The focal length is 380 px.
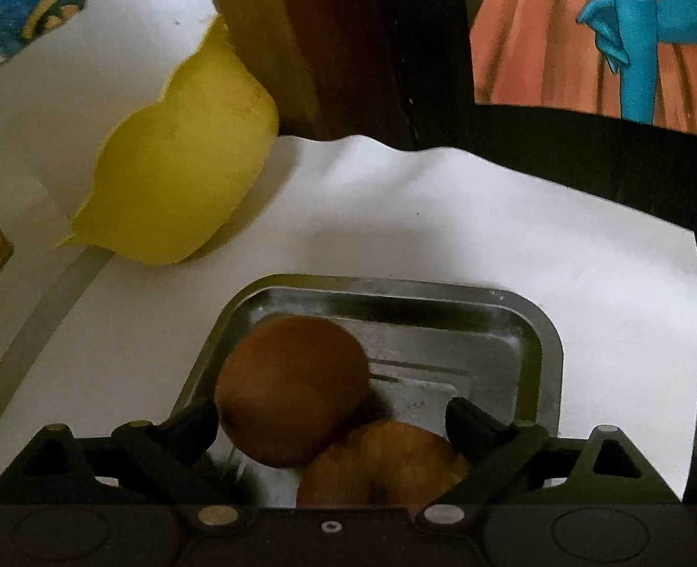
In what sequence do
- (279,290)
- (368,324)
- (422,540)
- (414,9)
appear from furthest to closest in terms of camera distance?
(414,9) > (279,290) > (368,324) > (422,540)

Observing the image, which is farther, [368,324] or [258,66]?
[258,66]

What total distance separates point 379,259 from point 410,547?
219 millimetres

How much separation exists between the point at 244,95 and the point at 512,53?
42.3cm

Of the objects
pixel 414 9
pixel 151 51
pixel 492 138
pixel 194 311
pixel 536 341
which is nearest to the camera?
pixel 536 341

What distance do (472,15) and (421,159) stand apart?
11.87 inches

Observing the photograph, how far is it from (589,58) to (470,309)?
0.486 meters

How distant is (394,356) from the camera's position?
206mm

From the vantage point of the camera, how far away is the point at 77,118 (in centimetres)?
27.4

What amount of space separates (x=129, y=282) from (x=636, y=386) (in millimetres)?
387

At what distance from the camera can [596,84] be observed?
0.430m

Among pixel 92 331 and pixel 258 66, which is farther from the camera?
pixel 258 66

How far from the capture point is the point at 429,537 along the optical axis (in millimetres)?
49

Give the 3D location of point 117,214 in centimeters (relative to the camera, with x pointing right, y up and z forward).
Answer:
(-13.7, 4.4, 20.0)

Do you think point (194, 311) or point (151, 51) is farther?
point (151, 51)

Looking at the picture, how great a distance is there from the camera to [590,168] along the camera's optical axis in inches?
21.63

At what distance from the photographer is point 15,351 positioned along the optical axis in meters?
0.258

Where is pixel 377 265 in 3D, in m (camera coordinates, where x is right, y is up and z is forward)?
(0.019, 0.012, 0.255)

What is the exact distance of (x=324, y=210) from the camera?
301 millimetres

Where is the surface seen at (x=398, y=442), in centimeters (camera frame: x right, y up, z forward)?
(1.8, -5.5, 12.6)

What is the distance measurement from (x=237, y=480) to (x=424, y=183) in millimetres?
243

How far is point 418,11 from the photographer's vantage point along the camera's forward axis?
42.8cm

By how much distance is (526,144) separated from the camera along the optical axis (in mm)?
560
